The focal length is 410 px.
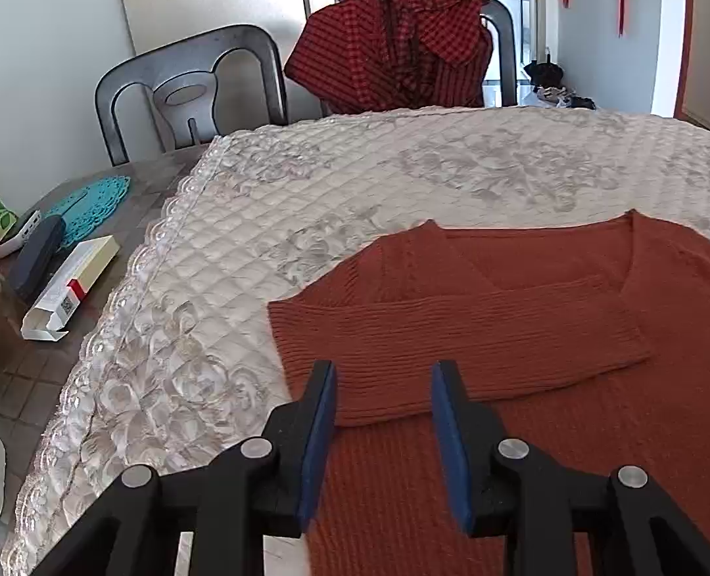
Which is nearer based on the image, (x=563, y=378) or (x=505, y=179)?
(x=563, y=378)

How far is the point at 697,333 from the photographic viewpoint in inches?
7.87

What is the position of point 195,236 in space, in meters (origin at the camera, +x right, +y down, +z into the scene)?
(-0.160, -0.050, 0.382)

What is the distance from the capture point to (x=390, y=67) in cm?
71.6

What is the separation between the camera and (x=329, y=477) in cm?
18.5

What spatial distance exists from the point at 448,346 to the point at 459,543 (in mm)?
117

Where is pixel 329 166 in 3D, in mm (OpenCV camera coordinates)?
(-31, -141, 458)

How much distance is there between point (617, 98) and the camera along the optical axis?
6.766 feet

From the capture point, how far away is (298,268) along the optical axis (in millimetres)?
324

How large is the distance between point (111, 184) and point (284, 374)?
514 mm

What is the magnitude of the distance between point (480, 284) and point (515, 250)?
5.2 centimetres

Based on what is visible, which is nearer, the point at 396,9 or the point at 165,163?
the point at 165,163

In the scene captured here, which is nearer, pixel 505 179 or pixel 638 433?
pixel 638 433

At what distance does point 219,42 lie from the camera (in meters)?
0.634

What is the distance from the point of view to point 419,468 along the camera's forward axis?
18.0 centimetres

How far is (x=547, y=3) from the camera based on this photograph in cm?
249.0

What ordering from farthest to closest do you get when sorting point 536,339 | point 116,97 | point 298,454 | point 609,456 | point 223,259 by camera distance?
point 116,97 → point 223,259 → point 536,339 → point 609,456 → point 298,454

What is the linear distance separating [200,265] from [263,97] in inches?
21.29

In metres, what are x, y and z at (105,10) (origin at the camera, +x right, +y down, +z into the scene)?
(-0.696, -0.732, 0.746)

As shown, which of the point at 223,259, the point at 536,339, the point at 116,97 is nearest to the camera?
the point at 536,339

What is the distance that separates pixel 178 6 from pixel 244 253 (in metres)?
0.959

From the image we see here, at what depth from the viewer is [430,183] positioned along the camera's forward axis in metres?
0.395

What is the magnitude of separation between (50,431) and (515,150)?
21.43 inches
